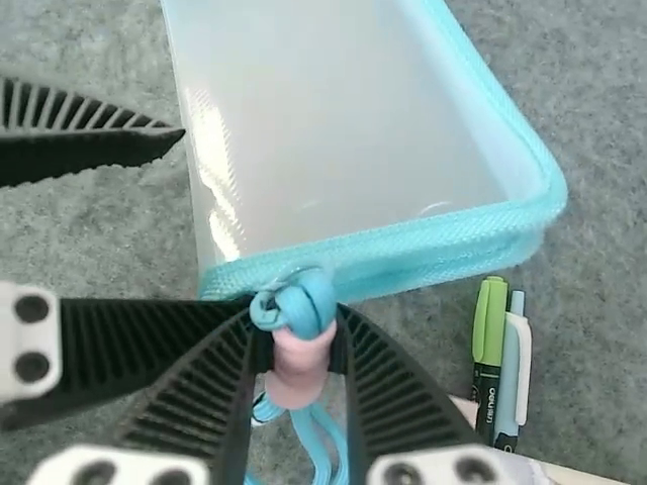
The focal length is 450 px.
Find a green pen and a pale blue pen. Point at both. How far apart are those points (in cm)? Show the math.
Green pen: at (492, 293), depth ≈ 21.3 cm
Pale blue pen: at (511, 414), depth ≈ 20.0 cm
Offset across the image ≈ 5.2 cm
Depth offset = 21.3 − 20.0 = 1.3 cm
Total distance = √(offset across the image² + depth offset²) = √(5.2² + 1.3²) = 5.4 cm
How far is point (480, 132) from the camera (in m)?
0.191
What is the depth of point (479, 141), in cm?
19.1
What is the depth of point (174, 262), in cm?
22.1
